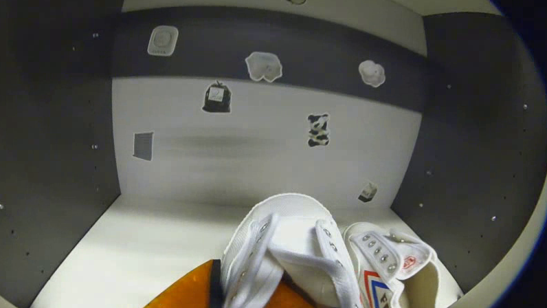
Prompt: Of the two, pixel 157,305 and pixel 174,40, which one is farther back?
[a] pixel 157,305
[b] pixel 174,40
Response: [b]

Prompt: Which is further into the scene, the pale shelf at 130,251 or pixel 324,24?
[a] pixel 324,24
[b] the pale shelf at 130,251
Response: [a]

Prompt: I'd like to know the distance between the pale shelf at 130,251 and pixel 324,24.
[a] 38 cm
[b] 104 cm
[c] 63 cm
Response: [a]

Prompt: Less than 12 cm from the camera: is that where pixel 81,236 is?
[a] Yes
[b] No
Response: [b]

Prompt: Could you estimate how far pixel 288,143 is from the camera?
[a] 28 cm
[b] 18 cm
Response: [a]

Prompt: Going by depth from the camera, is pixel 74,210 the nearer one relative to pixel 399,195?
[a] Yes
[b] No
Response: [a]

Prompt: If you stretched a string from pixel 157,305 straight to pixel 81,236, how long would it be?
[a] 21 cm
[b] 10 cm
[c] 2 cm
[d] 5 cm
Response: [a]

